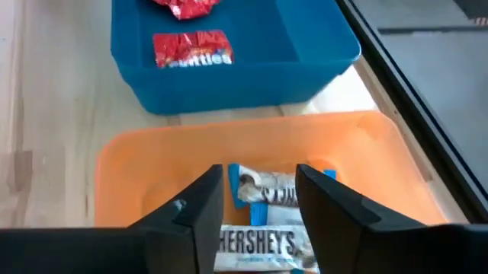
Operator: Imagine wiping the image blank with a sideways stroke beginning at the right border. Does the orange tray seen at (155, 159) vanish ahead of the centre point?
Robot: no
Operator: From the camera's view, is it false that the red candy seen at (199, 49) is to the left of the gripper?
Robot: no
